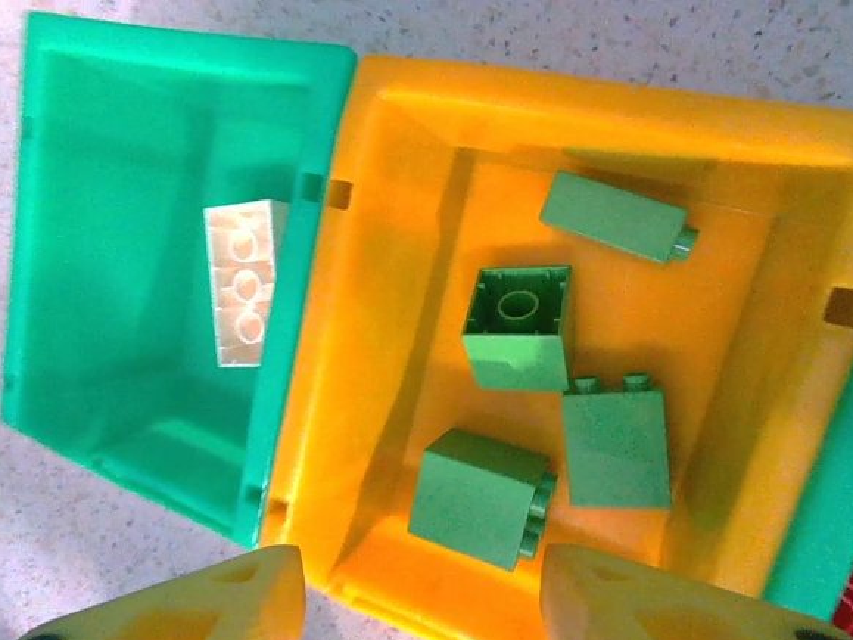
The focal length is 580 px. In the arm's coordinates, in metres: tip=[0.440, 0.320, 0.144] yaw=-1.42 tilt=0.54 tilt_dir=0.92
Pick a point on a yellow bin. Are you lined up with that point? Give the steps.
Yellow bin: at (382, 223)
Going straight down, the gripper lands at: (552, 429)
Gap right in the image: about -0.035 m
Gap up in the image: about 0.066 m
Image right, in the arm's axes = (cos(yaw), sin(yaw)) = (cos(-1.42), sin(-1.42)) = (0.150, -0.989)
Image up, in the arm's axes = (-sin(yaw), cos(yaw)) = (0.989, 0.150)
Move = gap right * image right + gap up * image up = -0.035 * (0.150, -0.989) + 0.066 * (0.989, 0.150) = (0.060, 0.045) m
New position = tip + move = (0.440, 0.320) + (0.060, 0.045) = (0.500, 0.365) m
Length of the move = sqrt(0.060^2 + 0.045^2) = 0.075 m
Lined up (within 0.02 m)? 0.075 >= 0.02, so no
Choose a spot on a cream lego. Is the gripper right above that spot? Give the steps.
Cream lego: at (242, 280)
Going straight down, the gripper lands at: (552, 429)
Gap right in the image: about -0.117 m
Gap up in the image: about 0.055 m
Image right, in the arm's axes = (cos(yaw), sin(yaw)) = (cos(-1.42), sin(-1.42)) = (0.150, -0.989)
Image up, in the arm's axes = (-sin(yaw), cos(yaw)) = (0.989, 0.150)
Move = gap right * image right + gap up * image up = -0.117 * (0.150, -0.989) + 0.055 * (0.989, 0.150) = (0.037, 0.124) m
New position = tip + move = (0.440, 0.320) + (0.037, 0.124) = (0.477, 0.444) m
Length of the move = sqrt(0.037^2 + 0.124^2) = 0.129 m
Lined up (within 0.02 m)? 0.129 >= 0.02, so no
